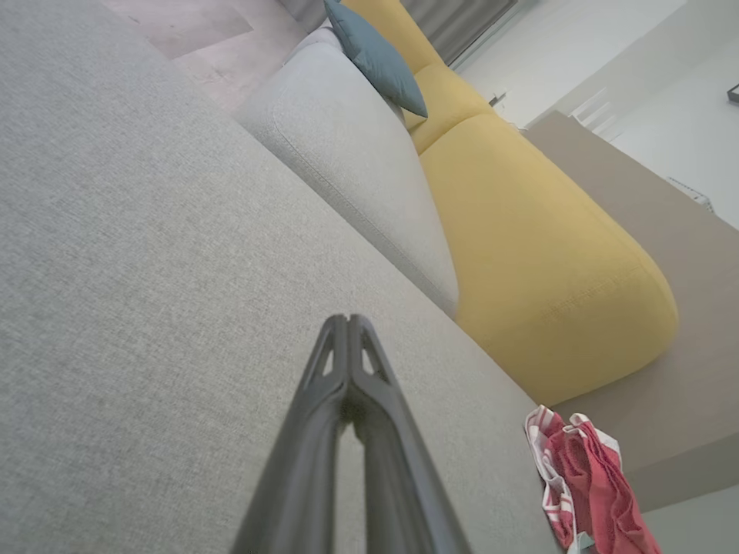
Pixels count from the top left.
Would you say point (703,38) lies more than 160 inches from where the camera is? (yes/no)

no

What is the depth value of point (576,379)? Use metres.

0.832

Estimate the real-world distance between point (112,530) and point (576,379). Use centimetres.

90.1

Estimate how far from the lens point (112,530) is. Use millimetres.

127

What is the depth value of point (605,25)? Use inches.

76.0

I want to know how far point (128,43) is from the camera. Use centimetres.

32.4

